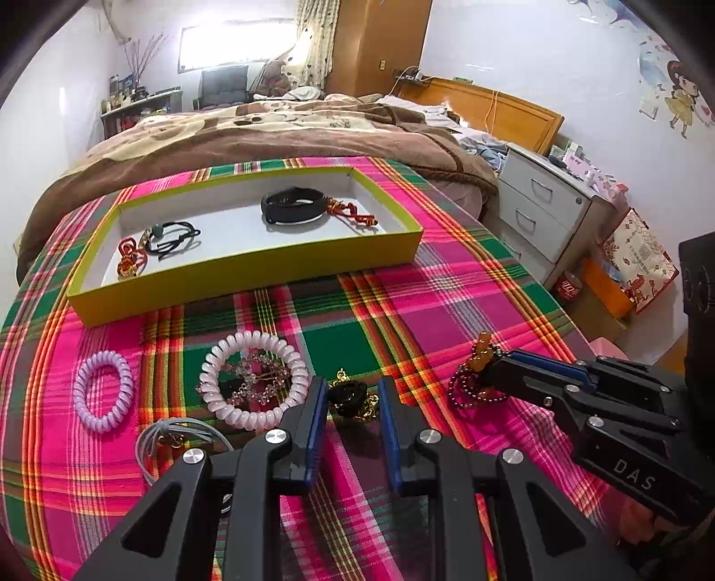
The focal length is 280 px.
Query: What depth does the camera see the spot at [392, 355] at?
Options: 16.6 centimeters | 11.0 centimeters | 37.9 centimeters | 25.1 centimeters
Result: 16.6 centimeters
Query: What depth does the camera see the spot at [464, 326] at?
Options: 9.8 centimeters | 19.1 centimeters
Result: 19.1 centimeters
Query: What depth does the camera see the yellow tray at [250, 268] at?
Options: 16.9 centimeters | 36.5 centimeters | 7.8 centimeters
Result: 16.9 centimeters
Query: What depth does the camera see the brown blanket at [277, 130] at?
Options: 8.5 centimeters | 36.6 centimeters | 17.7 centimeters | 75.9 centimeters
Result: 75.9 centimeters
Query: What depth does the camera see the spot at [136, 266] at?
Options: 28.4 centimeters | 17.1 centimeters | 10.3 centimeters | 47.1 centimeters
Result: 17.1 centimeters
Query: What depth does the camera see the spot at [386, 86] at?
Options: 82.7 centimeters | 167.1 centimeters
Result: 167.1 centimeters
